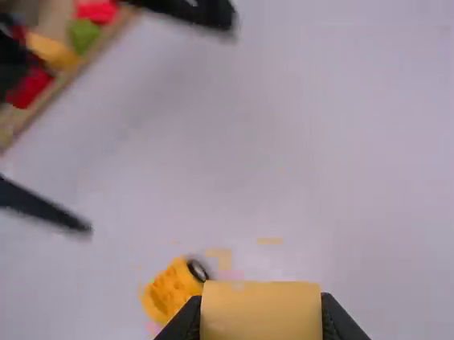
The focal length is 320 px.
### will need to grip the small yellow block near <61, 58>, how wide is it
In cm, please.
Somewhere near 2.7 centimetres.

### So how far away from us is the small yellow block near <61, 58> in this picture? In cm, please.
Maybe 38.4 centimetres.

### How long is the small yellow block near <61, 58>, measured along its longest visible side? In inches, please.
Best guess, 2.7 inches.

